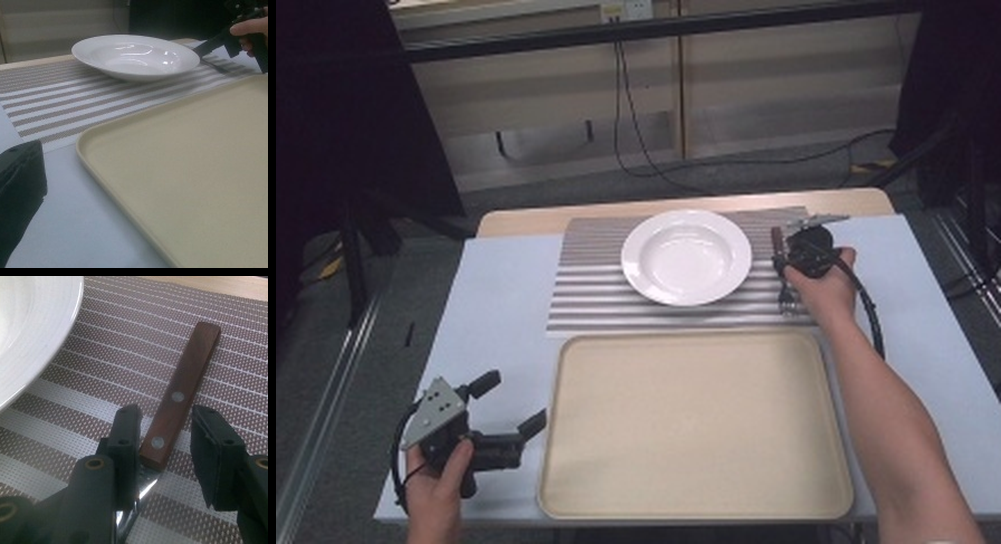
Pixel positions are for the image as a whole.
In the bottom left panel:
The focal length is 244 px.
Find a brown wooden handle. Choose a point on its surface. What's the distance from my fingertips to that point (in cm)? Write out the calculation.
Where the fingertips would meet: at (162, 423), depth ~ 11.2 cm
Brown wooden handle: at (183, 382), depth ~ 11.2 cm
Forward = object depth - fingertip depth = 11.2 - 11.2 = 0.0 cm
Right of the fingertips ~ 1.0 cm
Down from the fingertips ~ -1.9 cm
Total distance = sqrt(forward**2 + right**2 + down**2) = sqrt(0.0**2 + 1.0**2 + (-1.9)**2) = 2.1 cm
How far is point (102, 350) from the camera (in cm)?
14.8
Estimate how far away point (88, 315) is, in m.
0.17
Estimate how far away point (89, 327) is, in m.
0.16
